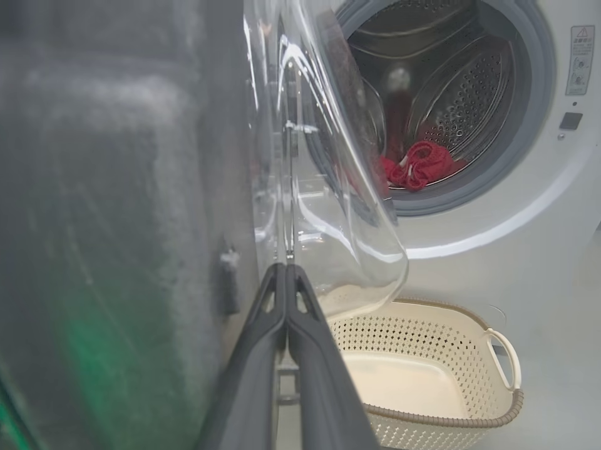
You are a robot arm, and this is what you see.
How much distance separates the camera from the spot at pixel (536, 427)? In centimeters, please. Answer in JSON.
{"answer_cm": 54.1}
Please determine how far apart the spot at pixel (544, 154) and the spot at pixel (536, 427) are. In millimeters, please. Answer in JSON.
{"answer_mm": 485}
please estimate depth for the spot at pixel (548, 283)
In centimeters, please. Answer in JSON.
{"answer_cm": 52.5}
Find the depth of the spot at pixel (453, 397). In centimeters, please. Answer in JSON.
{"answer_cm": 50.9}
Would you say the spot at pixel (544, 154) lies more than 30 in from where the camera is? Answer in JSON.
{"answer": false}
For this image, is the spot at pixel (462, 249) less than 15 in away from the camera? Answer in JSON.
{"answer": false}
